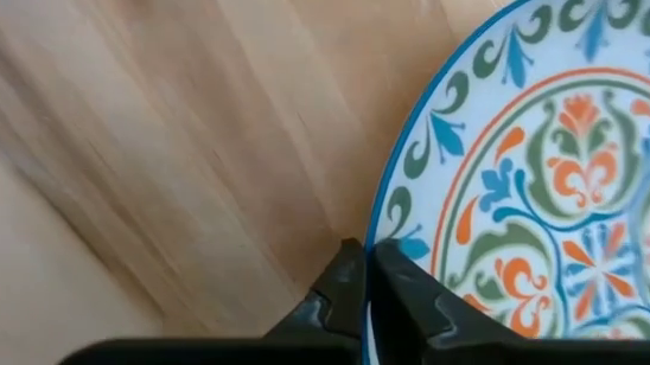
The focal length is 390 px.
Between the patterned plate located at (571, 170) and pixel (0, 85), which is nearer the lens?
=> pixel (0, 85)
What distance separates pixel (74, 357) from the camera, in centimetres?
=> 3.4 cm
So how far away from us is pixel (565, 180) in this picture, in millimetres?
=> 137 mm
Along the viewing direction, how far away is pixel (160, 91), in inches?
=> 3.8 in
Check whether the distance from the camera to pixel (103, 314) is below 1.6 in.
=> no
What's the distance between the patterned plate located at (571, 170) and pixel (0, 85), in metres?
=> 0.170 m
